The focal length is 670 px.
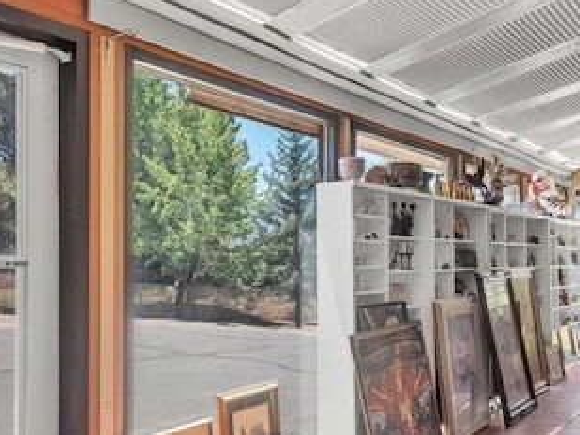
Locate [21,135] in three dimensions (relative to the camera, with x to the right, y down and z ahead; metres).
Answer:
(-0.98, -0.30, 2.47)

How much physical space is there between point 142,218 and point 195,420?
98cm

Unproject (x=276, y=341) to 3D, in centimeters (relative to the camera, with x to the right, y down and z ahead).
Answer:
(-7, 69, 367)

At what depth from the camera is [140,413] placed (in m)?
2.81

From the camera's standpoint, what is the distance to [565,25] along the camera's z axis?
3608mm

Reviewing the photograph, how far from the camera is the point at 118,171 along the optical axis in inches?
106

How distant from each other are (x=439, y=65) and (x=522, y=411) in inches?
107

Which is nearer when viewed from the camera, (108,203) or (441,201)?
(108,203)

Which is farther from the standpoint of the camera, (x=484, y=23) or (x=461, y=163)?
(x=461, y=163)

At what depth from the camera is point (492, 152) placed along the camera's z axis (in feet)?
20.1

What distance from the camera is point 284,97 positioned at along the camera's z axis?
3655 mm

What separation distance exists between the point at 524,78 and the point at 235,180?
221 centimetres

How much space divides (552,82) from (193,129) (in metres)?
2.71

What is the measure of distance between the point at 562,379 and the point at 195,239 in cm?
450

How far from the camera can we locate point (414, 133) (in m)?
4.84

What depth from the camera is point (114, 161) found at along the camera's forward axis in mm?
2673

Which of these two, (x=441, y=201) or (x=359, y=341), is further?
(x=441, y=201)

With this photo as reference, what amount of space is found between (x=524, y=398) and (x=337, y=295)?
2247 mm

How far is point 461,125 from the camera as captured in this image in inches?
209

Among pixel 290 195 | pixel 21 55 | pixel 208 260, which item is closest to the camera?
pixel 21 55

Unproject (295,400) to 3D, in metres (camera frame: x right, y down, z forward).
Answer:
(0.03, 1.05, 3.75)

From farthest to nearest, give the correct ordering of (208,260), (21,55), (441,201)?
(441,201), (208,260), (21,55)

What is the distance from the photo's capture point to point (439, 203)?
4.78 metres
